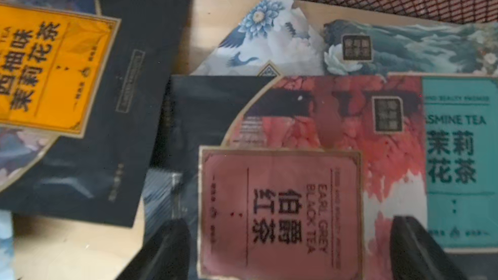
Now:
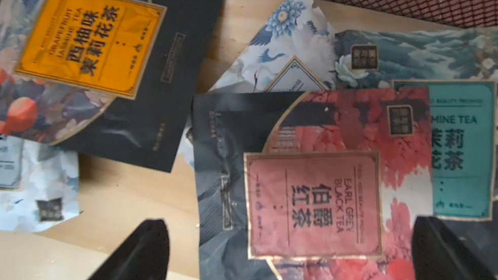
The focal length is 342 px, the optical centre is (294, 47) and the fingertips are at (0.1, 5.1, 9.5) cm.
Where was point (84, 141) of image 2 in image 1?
[19, 196]
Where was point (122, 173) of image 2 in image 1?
[71, 227]
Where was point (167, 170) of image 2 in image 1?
[128, 225]
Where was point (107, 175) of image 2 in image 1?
[51, 229]
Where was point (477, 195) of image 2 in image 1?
[496, 217]
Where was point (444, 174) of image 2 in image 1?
[455, 190]
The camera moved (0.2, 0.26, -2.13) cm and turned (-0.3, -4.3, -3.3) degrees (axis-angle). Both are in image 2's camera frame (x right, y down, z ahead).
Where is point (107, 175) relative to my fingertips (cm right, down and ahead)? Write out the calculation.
Same point in image 1: (51, 229)
Lens distortion: small
With the camera's turn undone = (51, 229) rotated by (0.3, 4.3, 3.3) degrees = (79, 205)
Parallax in y = 205 - 175 = 30 px
Pixels from centre = 205 - 47 = 158 px
Depth = (focal length * move down - pixels from centre * move ahead) / parallax = (342 * 0.26 - 158 * (-2.13)) / 30 = (88.92 - (-336.54)) / 30 = 425.46 / 30 = 14.2 cm
Right of the camera: about -7.8 cm
Down from the camera: about 5.0 cm
From the fingertips = (right, down, depth) - fingertips = (-7.8, 5.0, 14.2) - (0.1, 5.1, 9.5) = (-7.9, -0.1, 4.7) cm
If I closed now, would that point be between the fingertips? no
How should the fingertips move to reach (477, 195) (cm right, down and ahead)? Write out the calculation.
Same point in image 1: (496, 217)
Lens distortion: small
With the camera's turn undone = (496, 217) rotated by (0.3, 4.3, 3.3) degrees = (521, 235)
Parallax in x = 521 - 477 = 44 px
Pixels from centre = 521 - 294 = 227 px
Depth = (focal length * move right - pixels from centre * move ahead) / parallax = (342 * 0.2 - 227 * (-2.13)) / 44 = (68.4 - (-483.51)) / 44 = 551.91 / 44 = 12.5 cm
Right of the camera: about 6.7 cm
Down from the camera: about 5.1 cm
From the fingertips = (right, down, depth) - fingertips = (6.7, 5.1, 12.5) - (0.1, 5.1, 9.5) = (6.6, 0.0, 3.0) cm
If I closed now, would that point be between the fingertips? no
